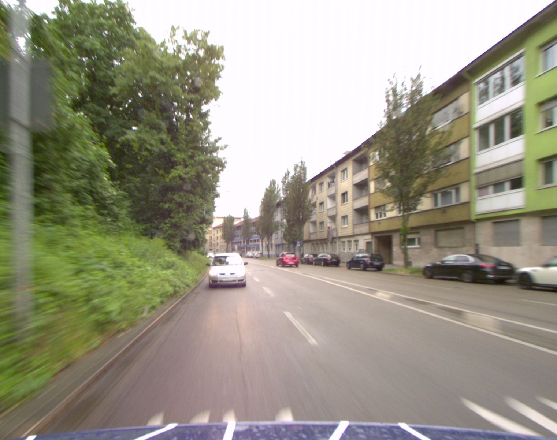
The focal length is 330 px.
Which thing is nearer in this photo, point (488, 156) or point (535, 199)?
point (535, 199)

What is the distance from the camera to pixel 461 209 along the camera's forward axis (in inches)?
963

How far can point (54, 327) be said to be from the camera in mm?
4257

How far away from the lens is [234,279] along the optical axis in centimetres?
1396

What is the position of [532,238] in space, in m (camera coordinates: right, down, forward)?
(13.15, 1.16, 19.80)

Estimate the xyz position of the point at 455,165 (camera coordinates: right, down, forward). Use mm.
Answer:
(11674, -3515, 25298)

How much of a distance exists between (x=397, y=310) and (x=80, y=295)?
25.6ft

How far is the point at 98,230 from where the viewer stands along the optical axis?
1405cm

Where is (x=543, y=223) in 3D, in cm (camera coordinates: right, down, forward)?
(1331, 34, 1936)

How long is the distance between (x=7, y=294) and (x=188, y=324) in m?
4.35

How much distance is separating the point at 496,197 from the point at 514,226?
196cm

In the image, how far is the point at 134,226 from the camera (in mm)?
21429

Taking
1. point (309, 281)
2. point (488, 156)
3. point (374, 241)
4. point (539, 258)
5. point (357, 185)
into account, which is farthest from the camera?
point (357, 185)

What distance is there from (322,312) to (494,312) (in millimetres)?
4345

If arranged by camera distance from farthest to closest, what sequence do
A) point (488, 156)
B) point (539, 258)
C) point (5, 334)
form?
point (488, 156), point (539, 258), point (5, 334)

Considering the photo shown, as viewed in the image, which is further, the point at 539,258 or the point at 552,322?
the point at 539,258

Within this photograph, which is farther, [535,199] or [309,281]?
[535,199]

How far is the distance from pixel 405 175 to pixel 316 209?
30.5 m

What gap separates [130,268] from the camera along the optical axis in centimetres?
908

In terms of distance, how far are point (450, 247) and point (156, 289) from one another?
76.4ft

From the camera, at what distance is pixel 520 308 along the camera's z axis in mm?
10049

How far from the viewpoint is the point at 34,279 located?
13.4ft

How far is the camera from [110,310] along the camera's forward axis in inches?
213
